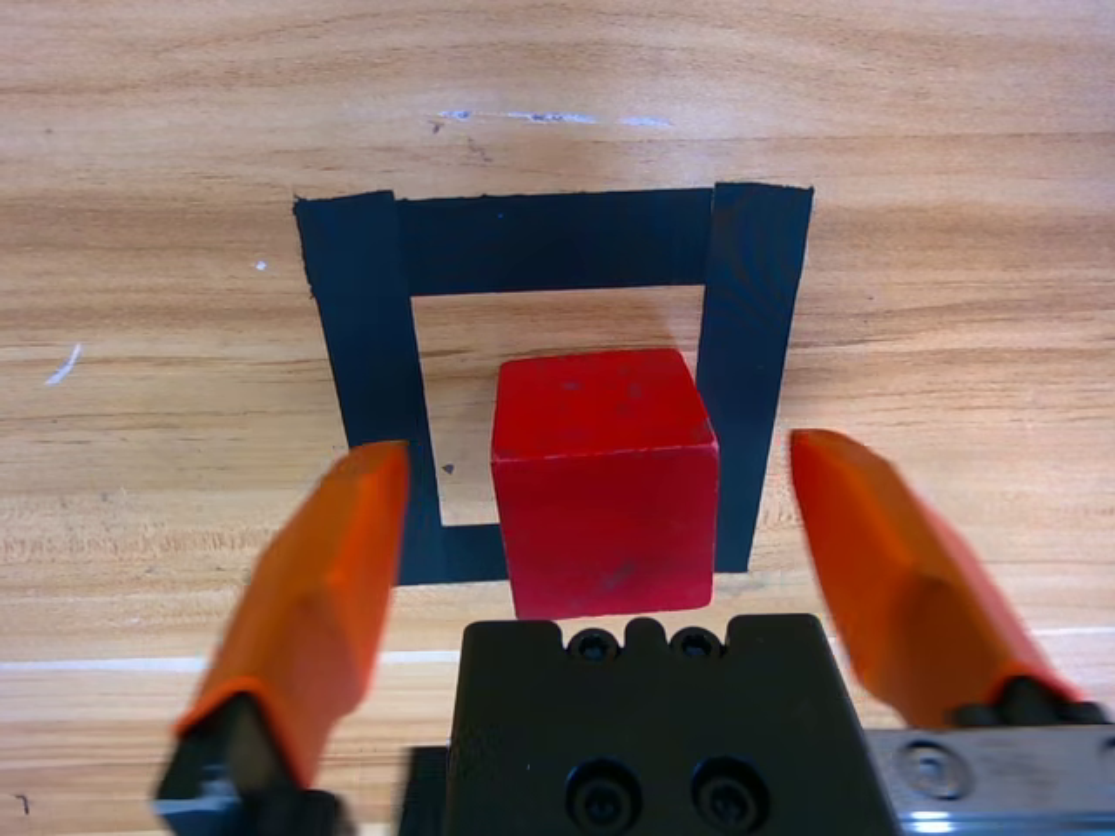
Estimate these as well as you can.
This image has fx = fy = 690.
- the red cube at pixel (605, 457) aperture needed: 4 centimeters
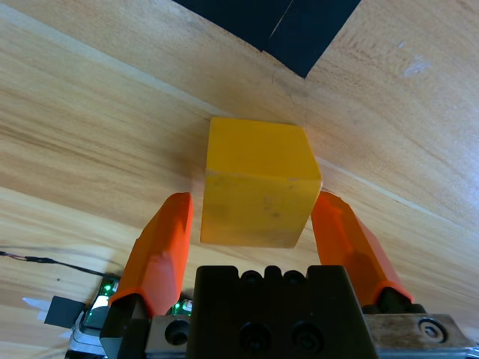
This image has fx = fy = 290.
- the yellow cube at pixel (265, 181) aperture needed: 4 centimeters
